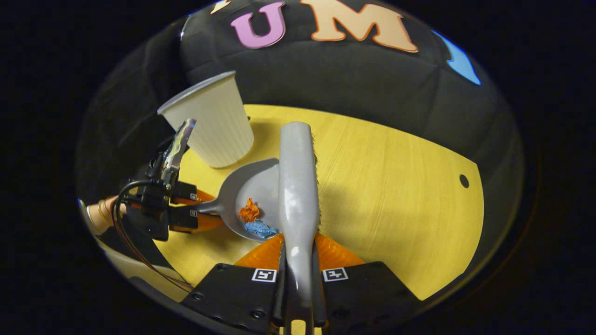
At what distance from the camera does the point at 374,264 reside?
0.217ft

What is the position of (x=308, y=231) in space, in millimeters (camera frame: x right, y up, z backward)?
(8, -53, -106)

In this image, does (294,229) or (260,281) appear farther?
(294,229)

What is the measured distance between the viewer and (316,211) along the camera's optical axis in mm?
115

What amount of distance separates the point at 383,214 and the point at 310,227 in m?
0.25

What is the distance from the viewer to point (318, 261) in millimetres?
87

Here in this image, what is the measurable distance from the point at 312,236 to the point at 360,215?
217mm

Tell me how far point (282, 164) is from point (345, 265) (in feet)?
0.36

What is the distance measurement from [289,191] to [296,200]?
10 mm

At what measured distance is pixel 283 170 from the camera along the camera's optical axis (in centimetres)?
13.0

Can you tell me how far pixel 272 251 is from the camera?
0.10 m

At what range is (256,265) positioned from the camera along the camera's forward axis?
3.12 inches

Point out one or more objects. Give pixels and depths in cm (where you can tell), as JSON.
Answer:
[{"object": "paper cup", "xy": [211, 123]}, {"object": "grey broom handle", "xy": [298, 186], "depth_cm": 12.1}, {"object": "blue wad", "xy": [260, 228]}, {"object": "orange wad", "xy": [250, 211]}]

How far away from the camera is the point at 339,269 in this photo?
68mm

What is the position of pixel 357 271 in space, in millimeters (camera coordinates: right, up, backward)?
(35, -67, -63)

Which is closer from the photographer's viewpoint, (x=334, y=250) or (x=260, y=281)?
(x=260, y=281)

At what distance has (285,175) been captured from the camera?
0.13 m
